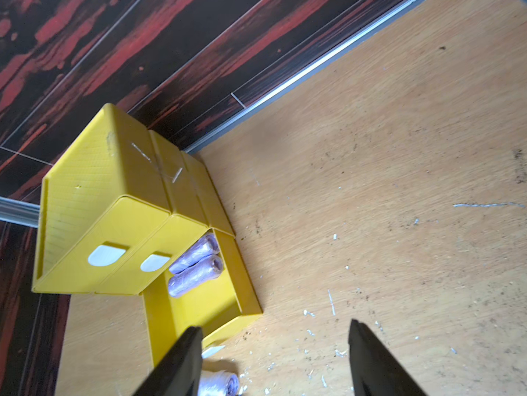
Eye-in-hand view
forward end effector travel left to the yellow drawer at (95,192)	0.231 metres
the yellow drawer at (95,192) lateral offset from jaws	left 0.233 metres
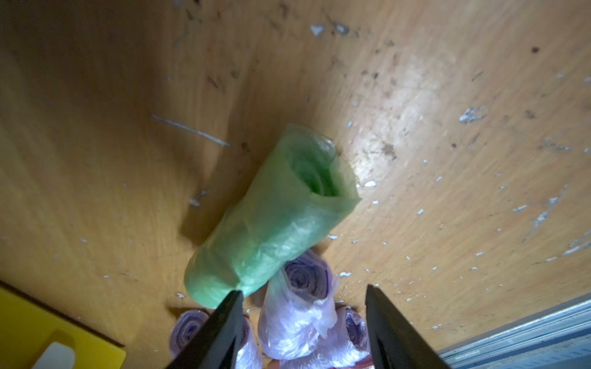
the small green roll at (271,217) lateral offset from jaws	left 0.011 metres
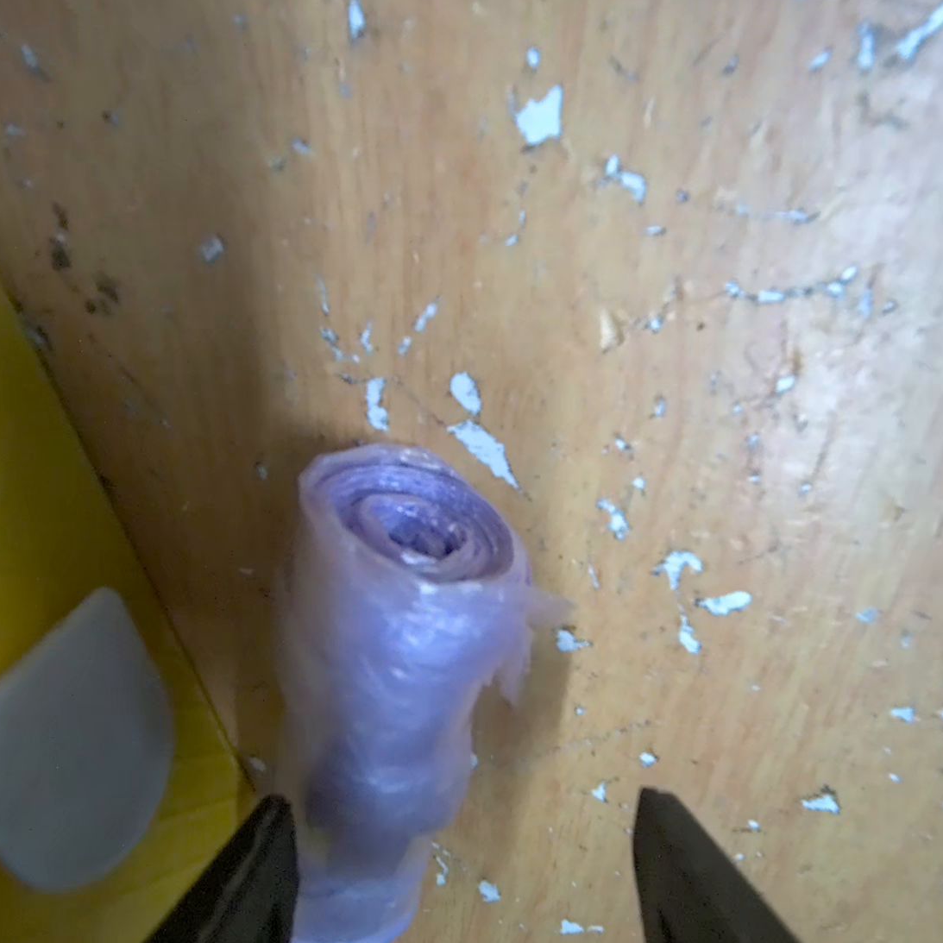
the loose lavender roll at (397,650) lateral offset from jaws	left 0.008 metres
